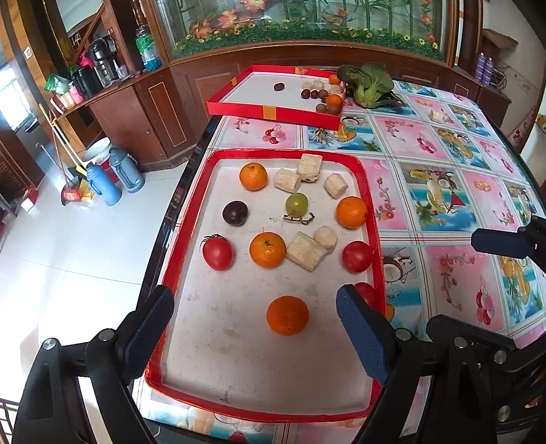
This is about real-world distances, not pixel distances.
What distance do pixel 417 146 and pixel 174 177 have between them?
59.03 inches

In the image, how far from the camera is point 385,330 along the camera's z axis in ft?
0.244

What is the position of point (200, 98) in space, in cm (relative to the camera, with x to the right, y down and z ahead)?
(-45.4, -80.0, 125.7)

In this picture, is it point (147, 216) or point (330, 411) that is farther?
point (147, 216)

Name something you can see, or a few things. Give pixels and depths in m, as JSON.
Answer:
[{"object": "green grape", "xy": [296, 204], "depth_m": 0.250}, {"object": "orange", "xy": [287, 316], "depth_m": 0.176}, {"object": "red tray", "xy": [188, 219], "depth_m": 0.242}, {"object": "dark plum", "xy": [235, 213], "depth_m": 0.247}]

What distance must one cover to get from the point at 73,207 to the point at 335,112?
2206mm

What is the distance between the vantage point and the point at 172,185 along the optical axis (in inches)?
56.41

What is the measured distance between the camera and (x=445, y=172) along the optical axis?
300mm

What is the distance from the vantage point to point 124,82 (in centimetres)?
98.1

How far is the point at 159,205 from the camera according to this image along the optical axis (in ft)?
4.378

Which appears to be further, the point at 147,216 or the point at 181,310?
the point at 147,216

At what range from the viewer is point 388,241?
245 mm

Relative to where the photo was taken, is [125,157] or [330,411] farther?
[125,157]

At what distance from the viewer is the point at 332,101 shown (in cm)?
39.1

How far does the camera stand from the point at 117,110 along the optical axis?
1.074 m

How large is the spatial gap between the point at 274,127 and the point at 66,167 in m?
2.251

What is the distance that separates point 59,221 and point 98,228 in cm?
68.5

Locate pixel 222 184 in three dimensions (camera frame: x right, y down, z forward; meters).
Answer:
(-0.069, -0.051, 0.302)
